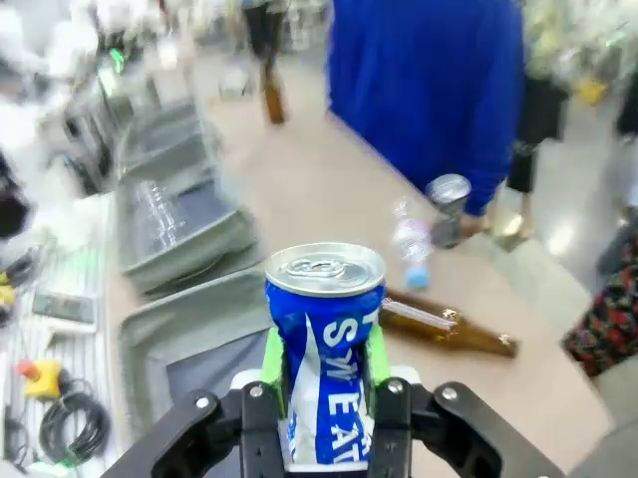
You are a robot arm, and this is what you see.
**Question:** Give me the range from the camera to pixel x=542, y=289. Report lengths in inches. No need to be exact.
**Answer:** About 59in from the camera.

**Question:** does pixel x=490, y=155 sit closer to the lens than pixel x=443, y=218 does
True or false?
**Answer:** False

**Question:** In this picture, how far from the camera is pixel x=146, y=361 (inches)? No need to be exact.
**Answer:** Roughly 17in.

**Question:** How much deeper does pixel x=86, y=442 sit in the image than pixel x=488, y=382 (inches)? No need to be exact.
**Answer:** Pixel x=86, y=442 sits 3in further back.

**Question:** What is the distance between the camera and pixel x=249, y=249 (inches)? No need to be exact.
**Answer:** It's about 22in away.

